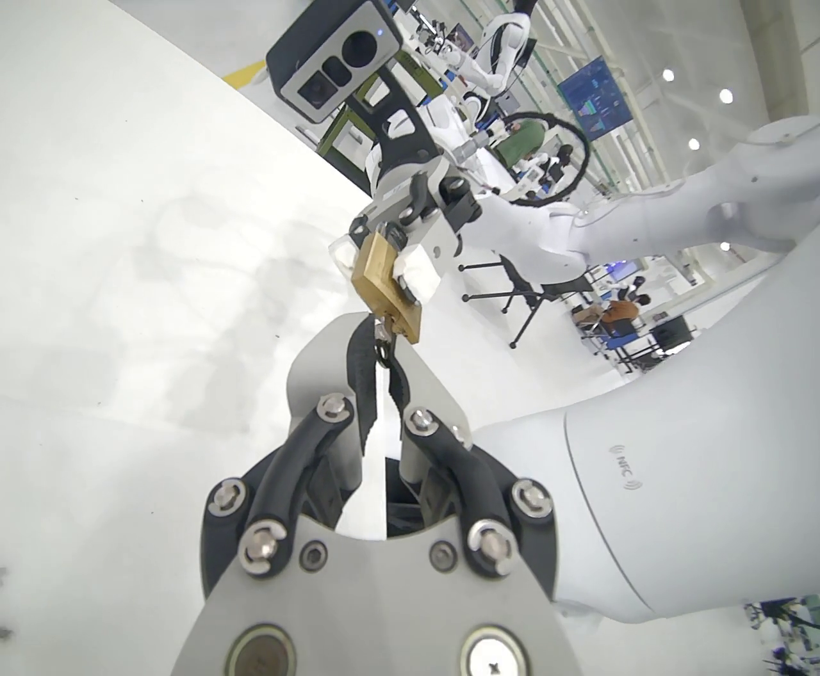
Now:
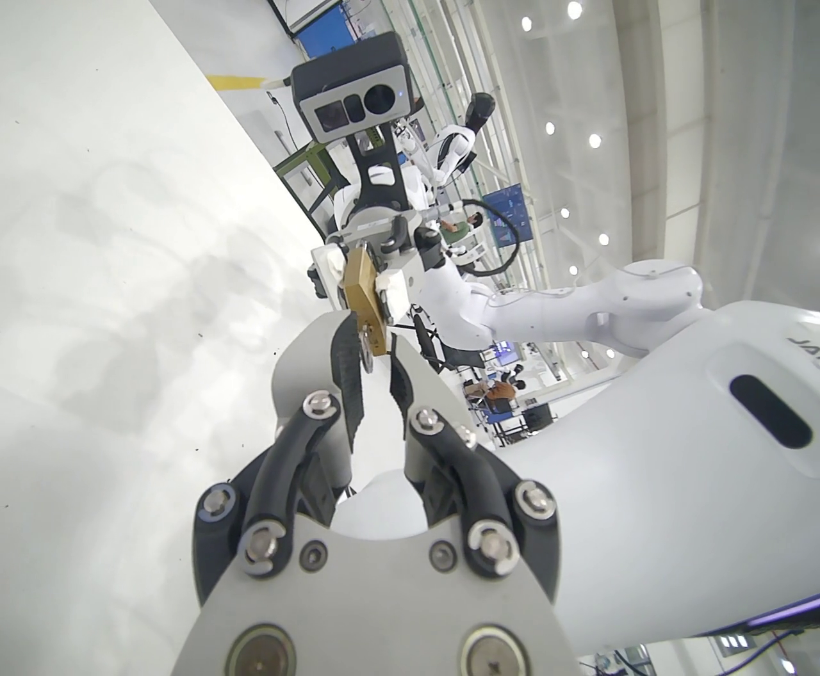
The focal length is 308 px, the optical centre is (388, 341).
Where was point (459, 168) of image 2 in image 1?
[518, 63]
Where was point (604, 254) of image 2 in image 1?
[730, 115]
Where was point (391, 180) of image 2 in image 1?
[411, 128]
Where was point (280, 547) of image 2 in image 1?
on the gripper
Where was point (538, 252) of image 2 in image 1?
[643, 133]
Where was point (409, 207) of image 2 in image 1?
[437, 152]
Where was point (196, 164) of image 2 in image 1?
[238, 175]
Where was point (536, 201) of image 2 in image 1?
[627, 71]
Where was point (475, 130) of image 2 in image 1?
[528, 12]
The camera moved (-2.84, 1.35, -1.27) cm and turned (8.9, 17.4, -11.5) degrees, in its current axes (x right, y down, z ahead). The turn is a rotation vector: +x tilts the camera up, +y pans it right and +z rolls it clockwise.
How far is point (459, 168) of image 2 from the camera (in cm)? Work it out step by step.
Match in image 1: (518, 63)
Lens distortion: too large to triangulate
Depth ≈ 223.1 cm
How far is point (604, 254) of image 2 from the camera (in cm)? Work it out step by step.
Match in image 1: (730, 115)
Lens distortion: too large to triangulate
Depth ≈ 500.9 cm
